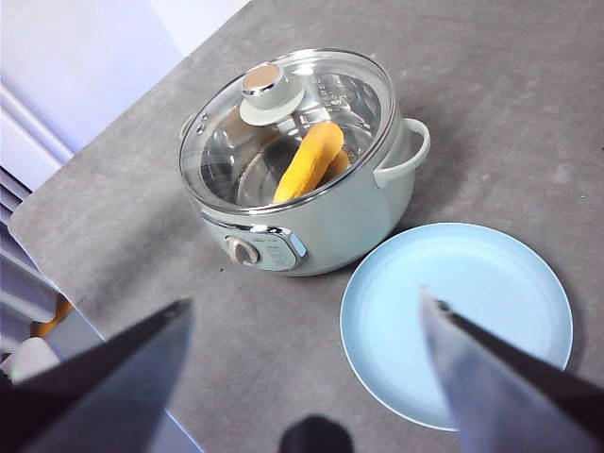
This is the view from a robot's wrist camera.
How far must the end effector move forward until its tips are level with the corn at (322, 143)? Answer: About 37.4 cm
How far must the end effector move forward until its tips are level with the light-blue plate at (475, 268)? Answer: About 26.1 cm
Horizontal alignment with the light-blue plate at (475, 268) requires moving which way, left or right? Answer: Right
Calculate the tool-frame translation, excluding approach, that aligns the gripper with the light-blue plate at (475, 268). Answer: Right 16.4 cm, down 12.0 cm
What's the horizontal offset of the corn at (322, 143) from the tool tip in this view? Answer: Right 1.6 cm
